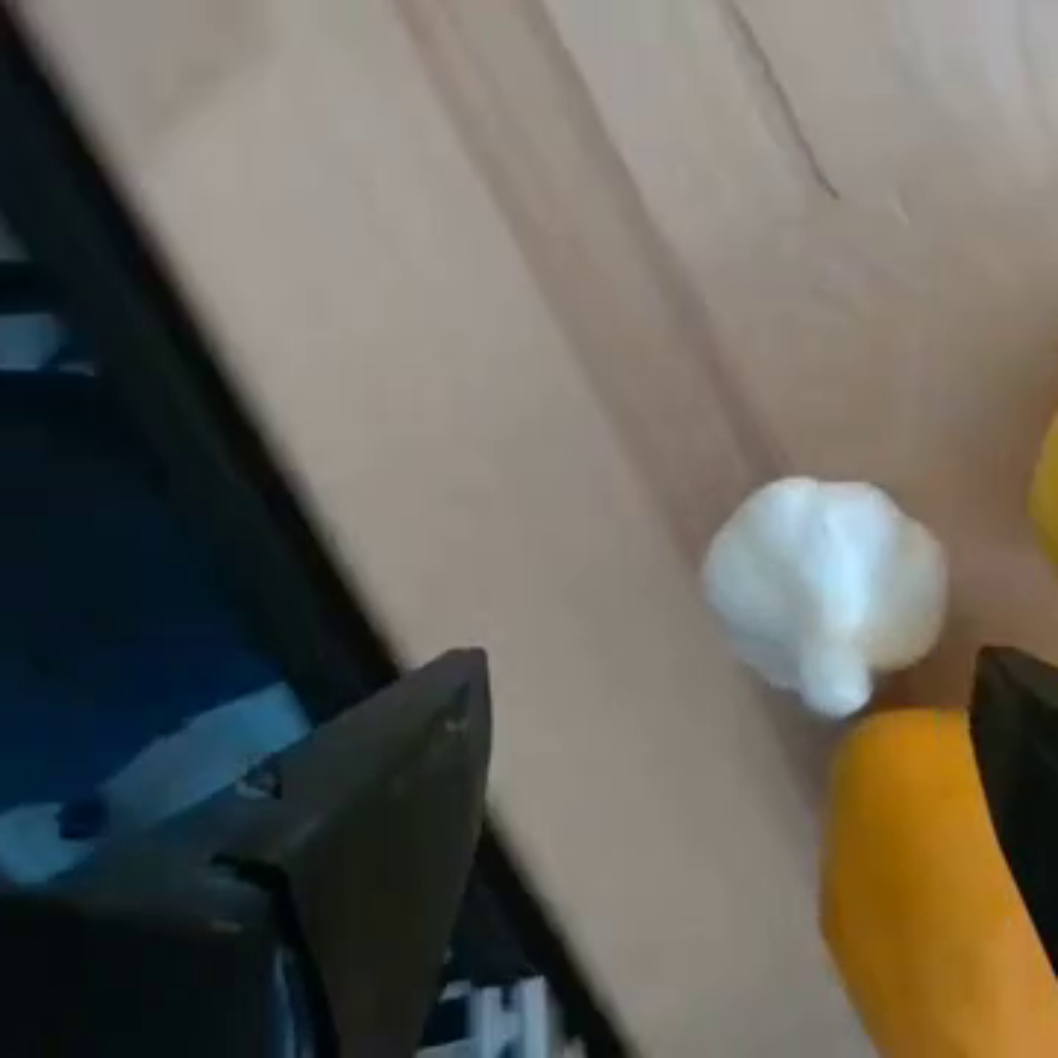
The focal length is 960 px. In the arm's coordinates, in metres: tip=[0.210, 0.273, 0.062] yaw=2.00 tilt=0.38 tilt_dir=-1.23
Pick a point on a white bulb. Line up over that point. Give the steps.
White bulb: at (824, 568)
Spot straight below the gripper: (806, 599)
Offset right in the picture ≈ 0.002 m
Offset up in the picture ≈ 0.004 m
Picture right, in the arm's axes = (cos(yaw), sin(yaw)) = (cos(2.00), sin(2.00)) = (-0.416, 0.909)
Picture up, in the arm's axes = (-sin(yaw), cos(yaw)) = (-0.909, -0.416)
Move = offset right × picture right + offset up × picture up = 0.002 × (-0.416, 0.909) + 0.004 × (-0.909, -0.416) = (-0.004, 0.000) m
Target = tip + move = (0.210, 0.273) + (-0.004, 0.000) = (0.206, 0.273) m
Distance to move = √((-0.004)² + 0.000²) = 0.004 m
Lined up before the move (within 0.02 m)? 0.004 < 0.02, so yes
